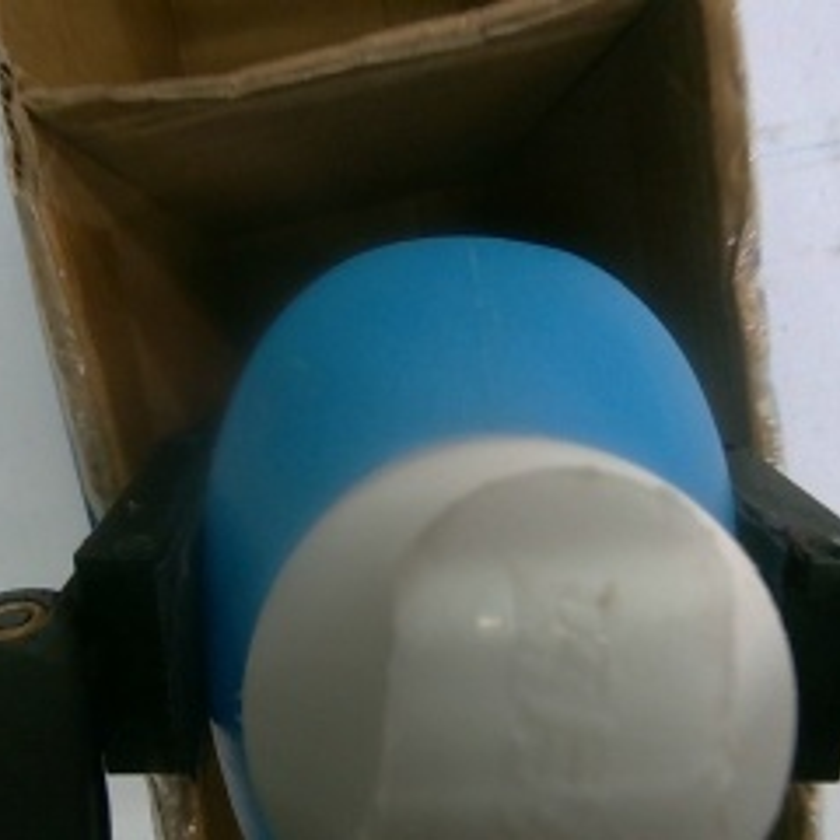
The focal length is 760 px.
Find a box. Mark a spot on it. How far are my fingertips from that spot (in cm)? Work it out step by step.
Where the fingertips would meet: at (433, 470), depth ≈ 11.4 cm
Box: at (250, 134), depth ≈ 12.5 cm
Ahead = object depth − fingertip depth = 12.5 − 11.4 = 1.1 cm
Right of the fingertips ≈ -2.9 cm
Down from the fingertips ≈ -5.4 cm
Total distance = √(ahead² + right² + down²) = √(1.1² + (-2.9)² + (-5.4)²) = 6.2 cm
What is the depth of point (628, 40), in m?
0.121
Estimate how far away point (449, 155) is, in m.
0.188
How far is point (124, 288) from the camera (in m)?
0.127
